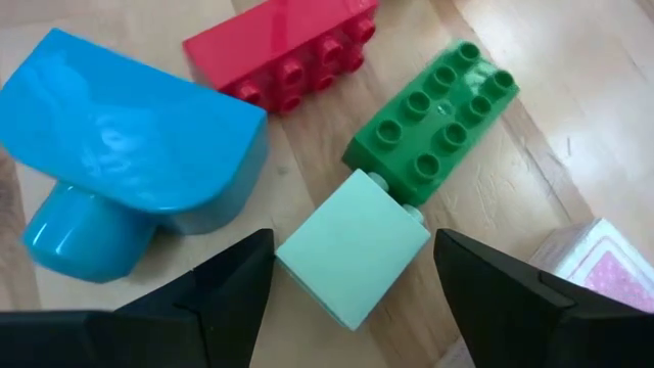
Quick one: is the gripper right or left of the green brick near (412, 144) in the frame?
left
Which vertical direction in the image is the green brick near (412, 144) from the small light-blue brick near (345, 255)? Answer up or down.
up
